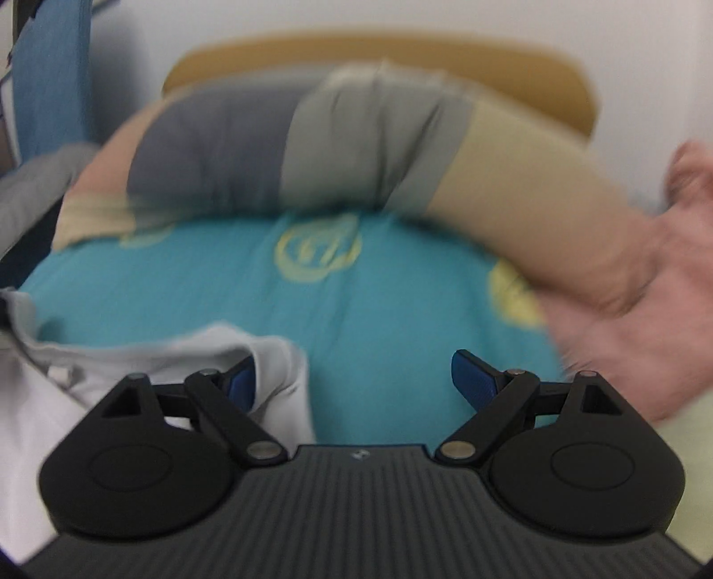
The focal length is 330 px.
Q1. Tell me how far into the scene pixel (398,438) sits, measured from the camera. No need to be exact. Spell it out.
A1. fifteen centimetres

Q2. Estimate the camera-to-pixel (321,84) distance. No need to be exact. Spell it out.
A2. twenty-eight centimetres

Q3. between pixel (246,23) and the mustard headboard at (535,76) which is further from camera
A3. pixel (246,23)

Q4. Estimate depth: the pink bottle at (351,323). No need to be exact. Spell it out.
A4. not in view

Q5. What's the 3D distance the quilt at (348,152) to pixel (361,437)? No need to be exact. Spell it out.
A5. twenty-one centimetres

